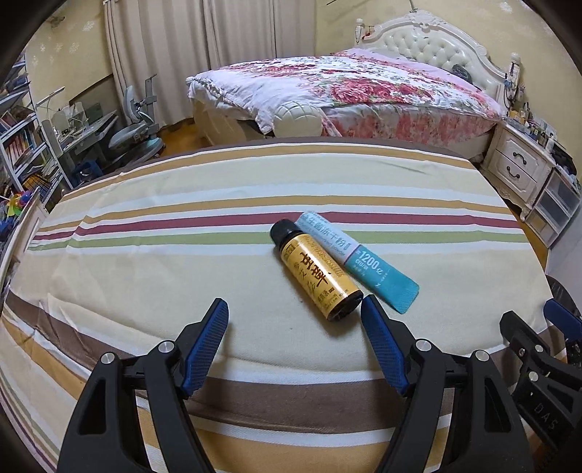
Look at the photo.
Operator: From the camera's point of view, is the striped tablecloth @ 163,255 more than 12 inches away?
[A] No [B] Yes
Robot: A
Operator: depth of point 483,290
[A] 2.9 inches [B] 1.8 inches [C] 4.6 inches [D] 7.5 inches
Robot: C
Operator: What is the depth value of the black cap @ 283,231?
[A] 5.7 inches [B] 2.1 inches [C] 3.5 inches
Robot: A
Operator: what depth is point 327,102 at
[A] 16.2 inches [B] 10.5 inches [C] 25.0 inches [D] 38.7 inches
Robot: A
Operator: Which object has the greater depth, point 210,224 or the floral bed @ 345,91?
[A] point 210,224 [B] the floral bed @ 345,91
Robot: B
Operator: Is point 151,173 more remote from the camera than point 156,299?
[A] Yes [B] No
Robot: A
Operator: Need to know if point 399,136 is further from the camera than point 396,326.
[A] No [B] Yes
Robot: B
